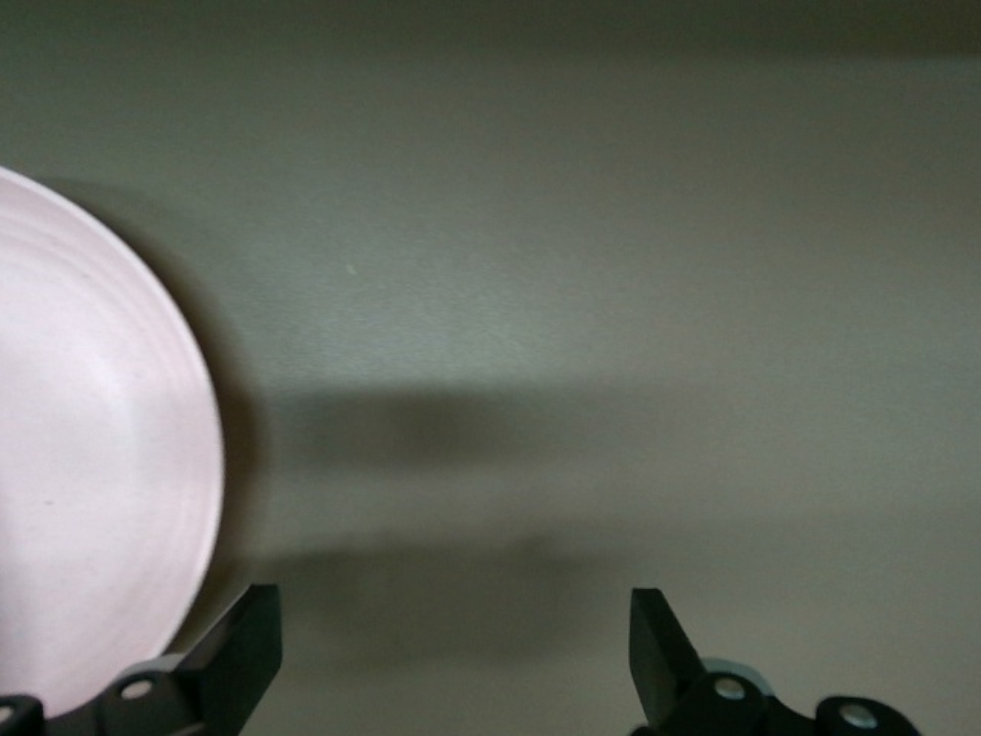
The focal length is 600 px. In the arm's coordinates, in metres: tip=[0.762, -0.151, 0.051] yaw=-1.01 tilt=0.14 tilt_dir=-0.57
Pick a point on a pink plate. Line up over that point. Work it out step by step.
Pink plate: pixel (111, 430)
Going straight down, the gripper lands at: (449, 539)
Error right in the image ≈ -0.114 m
Error up in the image ≈ 0.044 m
Image right, in the arm's axes = (cos(yaw), sin(yaw)) = (cos(-1.01), sin(-1.01)) = (0.532, -0.847)
Image up, in the arm's axes = (-sin(yaw), cos(yaw)) = (0.847, 0.532)
Move = error right × image right + error up × image up = -0.114 × (0.532, -0.847) + 0.044 × (0.847, 0.532) = (-0.023, 0.120) m
Target = tip + move = (0.762, -0.151) + (-0.023, 0.120) = (0.739, -0.031) m
Distance to move = √((-0.023)² + 0.120²) = 0.122 m
Lined up before the move (within 0.02 m)? 0.122 ≥ 0.02, so no
